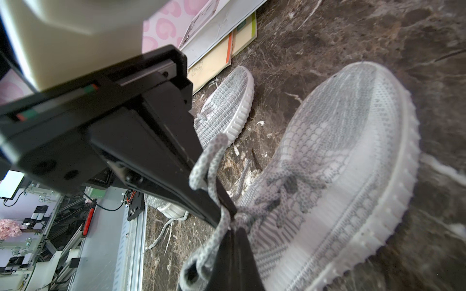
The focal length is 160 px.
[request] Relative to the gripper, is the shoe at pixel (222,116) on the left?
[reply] Yep
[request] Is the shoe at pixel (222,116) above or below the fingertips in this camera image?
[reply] Above
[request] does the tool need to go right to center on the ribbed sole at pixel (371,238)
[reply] Yep
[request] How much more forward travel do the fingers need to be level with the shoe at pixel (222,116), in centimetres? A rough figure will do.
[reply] 16
